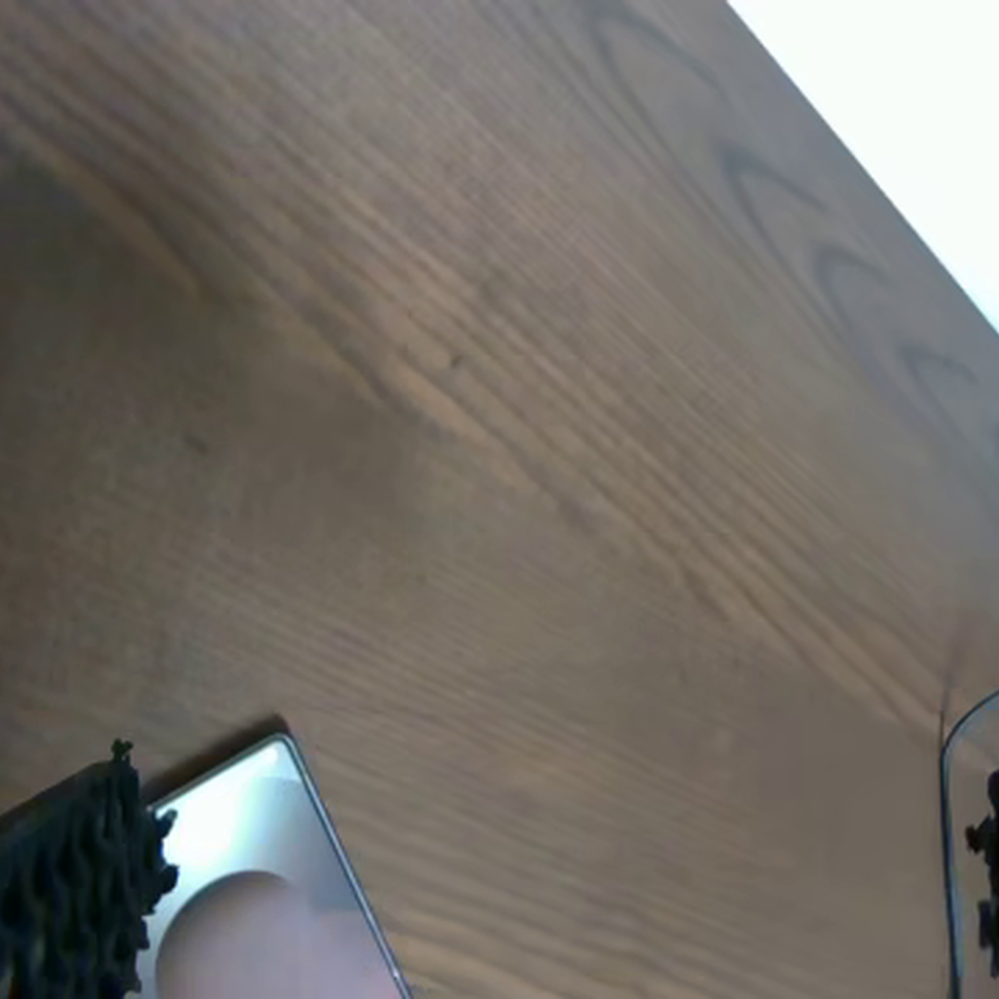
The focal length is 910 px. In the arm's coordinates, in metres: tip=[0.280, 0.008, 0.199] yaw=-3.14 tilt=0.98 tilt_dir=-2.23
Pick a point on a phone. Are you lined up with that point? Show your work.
Phone: pixel (256, 850)
Spot straight below the gripper: (66, 765)
Gap right in the image ≈ 0.052 m
Gap up in the image ≈ -0.025 m
Image right, in the arm's axes = (cos(yaw), sin(yaw)) = (cos(-3.14), sin(-3.14)) = (-1.000, -0.002)
Image up, in the arm's axes = (-sin(yaw), cos(yaw)) = (0.002, -1.000)
Move = gap right × image right + gap up × image up = 0.052 × (-1.000, -0.002) + (-0.025) × (0.002, -1.000) = (-0.052, 0.025) m
Goal = tip + move = (0.280, 0.008) + (-0.052, 0.025) = (0.228, 0.033) m
Length of the move = √((-0.052)² + 0.025²) = 0.058 m
Lined up (within 0.02 m)? 0.058 ≥ 0.02, so no
